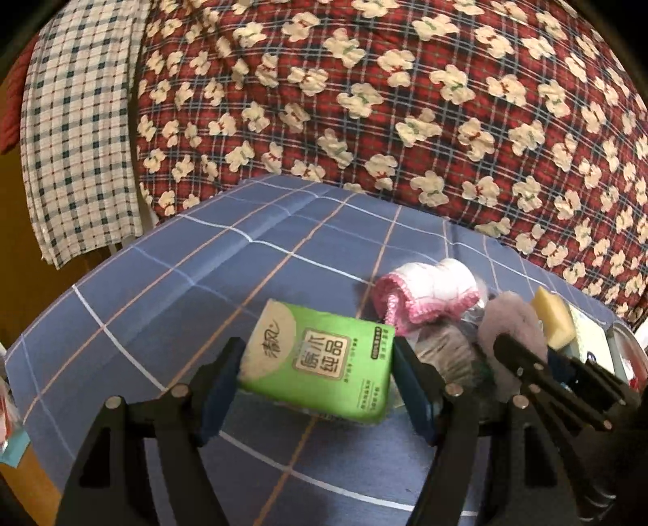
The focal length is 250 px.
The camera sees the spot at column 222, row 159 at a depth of 53.2 centimeters.
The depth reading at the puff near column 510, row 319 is 13.0 centimeters.
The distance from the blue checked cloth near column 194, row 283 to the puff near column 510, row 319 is 26.0 centimeters.
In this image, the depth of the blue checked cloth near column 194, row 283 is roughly 21.0 centimeters.
